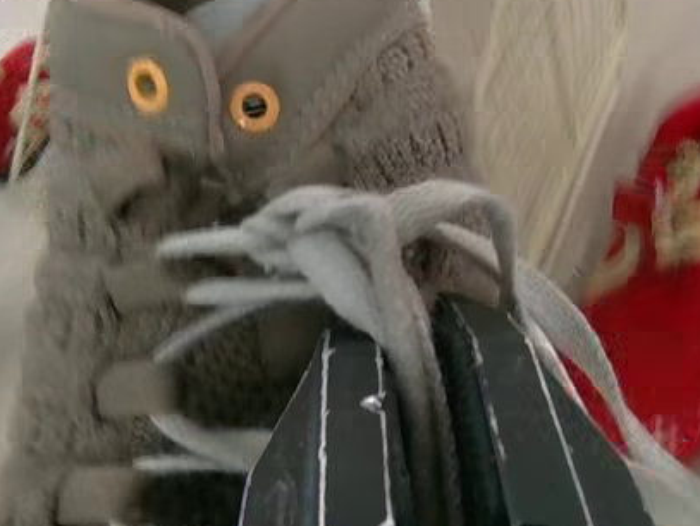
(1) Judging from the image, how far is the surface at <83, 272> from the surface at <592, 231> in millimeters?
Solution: 250 millimetres
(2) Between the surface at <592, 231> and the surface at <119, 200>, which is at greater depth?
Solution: The surface at <592, 231>
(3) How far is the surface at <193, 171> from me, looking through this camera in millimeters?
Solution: 119 millimetres
